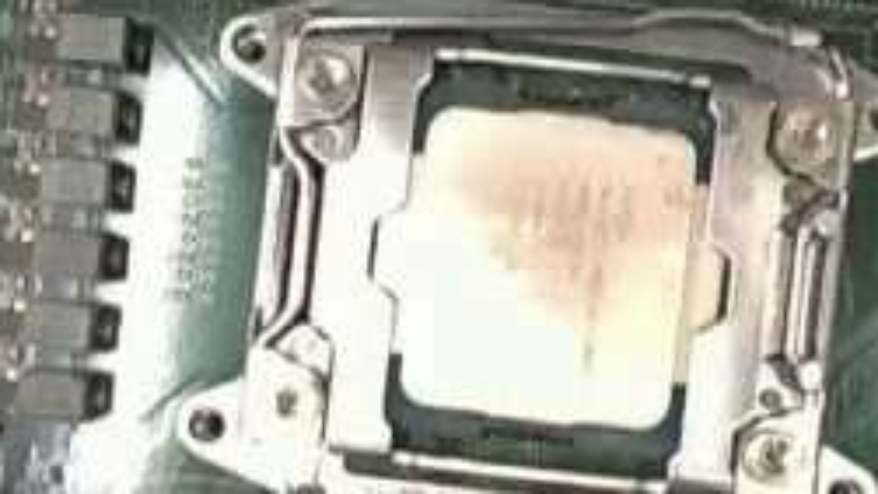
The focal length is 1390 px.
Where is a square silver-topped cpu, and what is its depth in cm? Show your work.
Position in the image: (554, 229)
Opposite edges: (265, 236), (835, 295)
Size in the image = √((835 - 265)² + (295 - 236)²) = 573 px
Real size ≈ 8.4 cm
Depth = focal length × real size / size in the image = 1390 × 8.4 / 573 = 20.4 cm
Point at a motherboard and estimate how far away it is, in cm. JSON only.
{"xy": [414, 271], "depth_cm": 19.9}
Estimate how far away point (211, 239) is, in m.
0.206
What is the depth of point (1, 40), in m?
0.207
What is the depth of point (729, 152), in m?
0.199
